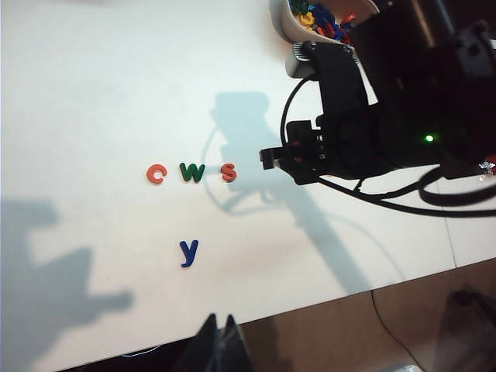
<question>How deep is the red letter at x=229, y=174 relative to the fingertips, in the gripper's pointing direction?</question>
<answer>14.3 inches</answer>
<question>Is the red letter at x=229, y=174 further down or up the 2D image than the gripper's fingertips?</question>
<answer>up</answer>
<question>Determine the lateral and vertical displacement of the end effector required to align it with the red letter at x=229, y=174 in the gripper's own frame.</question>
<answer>1.1 inches to the left / 5.5 inches down</answer>
